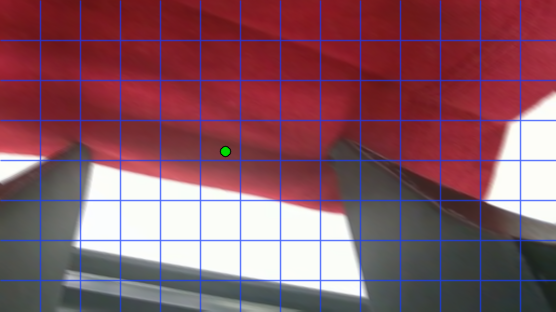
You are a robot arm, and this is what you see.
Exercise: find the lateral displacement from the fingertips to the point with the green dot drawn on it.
right: 0.4 cm
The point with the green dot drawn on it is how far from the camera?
15.0 cm
